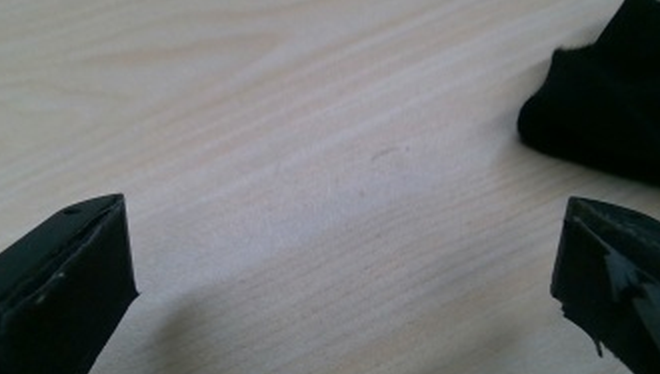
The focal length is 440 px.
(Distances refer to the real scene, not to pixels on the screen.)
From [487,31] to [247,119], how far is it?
3.66 inches

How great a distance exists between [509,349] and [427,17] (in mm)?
117

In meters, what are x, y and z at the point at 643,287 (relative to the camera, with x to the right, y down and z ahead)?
(0.048, 0.015, 0.069)

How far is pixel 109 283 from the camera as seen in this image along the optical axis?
0.08m

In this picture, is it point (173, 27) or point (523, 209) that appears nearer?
point (523, 209)

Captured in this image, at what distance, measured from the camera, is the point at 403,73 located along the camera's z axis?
0.15m

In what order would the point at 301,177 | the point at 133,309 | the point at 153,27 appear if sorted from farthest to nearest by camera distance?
1. the point at 153,27
2. the point at 301,177
3. the point at 133,309

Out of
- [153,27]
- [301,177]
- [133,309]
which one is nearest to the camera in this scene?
[133,309]

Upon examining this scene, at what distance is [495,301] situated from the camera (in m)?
0.11

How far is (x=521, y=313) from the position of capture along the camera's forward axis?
11.1 centimetres

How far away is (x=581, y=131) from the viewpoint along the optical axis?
0.13 m

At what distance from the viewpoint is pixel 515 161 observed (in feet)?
0.44

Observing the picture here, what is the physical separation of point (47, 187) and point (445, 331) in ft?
0.39

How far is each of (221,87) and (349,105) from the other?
0.04 m

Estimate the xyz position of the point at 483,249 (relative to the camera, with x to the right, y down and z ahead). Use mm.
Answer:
(41, 17, 119)

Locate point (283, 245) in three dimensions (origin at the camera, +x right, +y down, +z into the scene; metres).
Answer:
(-0.013, 0.016, 0.117)

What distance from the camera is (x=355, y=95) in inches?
5.65

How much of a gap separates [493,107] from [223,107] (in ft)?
0.28

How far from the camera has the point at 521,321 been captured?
0.11 m

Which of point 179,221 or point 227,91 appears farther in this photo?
point 227,91

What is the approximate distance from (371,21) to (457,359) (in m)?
0.12

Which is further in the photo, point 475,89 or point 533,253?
point 475,89

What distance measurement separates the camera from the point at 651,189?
0.13m
